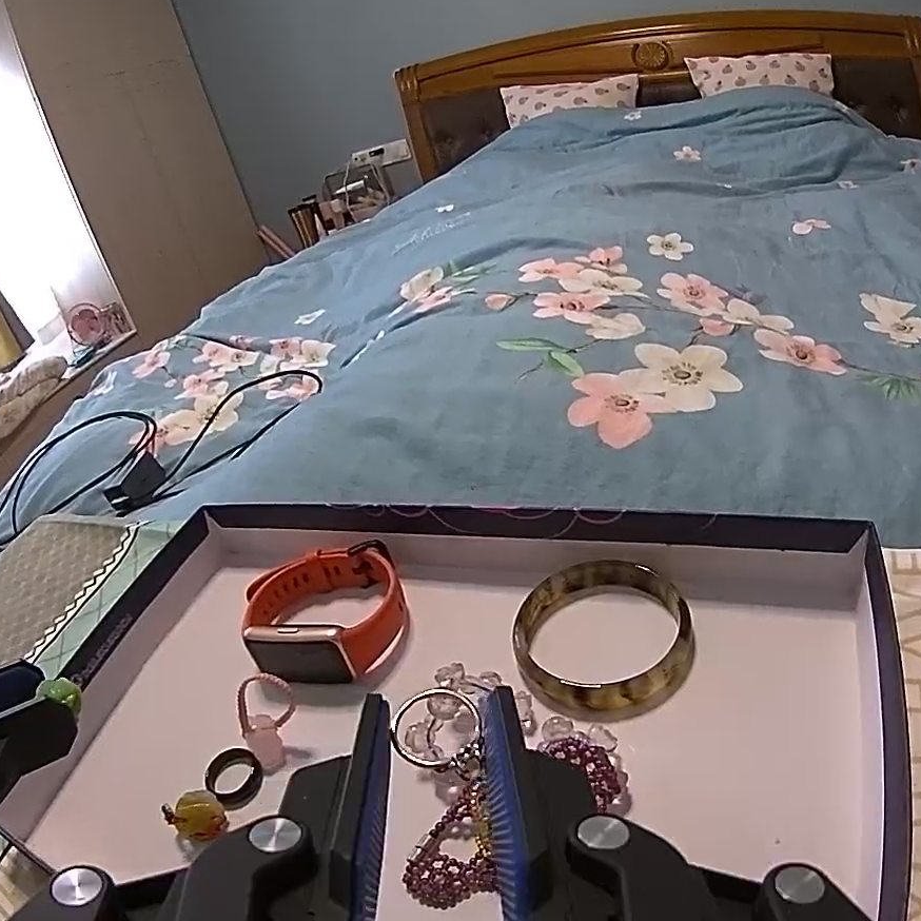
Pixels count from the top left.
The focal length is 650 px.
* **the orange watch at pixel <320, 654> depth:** 22.6 centimeters
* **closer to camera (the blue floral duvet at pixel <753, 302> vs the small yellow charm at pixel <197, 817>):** The small yellow charm
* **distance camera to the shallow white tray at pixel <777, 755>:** 16.6 centimeters
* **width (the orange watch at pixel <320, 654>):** 6.2 centimeters
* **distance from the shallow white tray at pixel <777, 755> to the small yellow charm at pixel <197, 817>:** 18.4 centimeters
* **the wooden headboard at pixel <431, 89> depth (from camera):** 182.4 centimeters
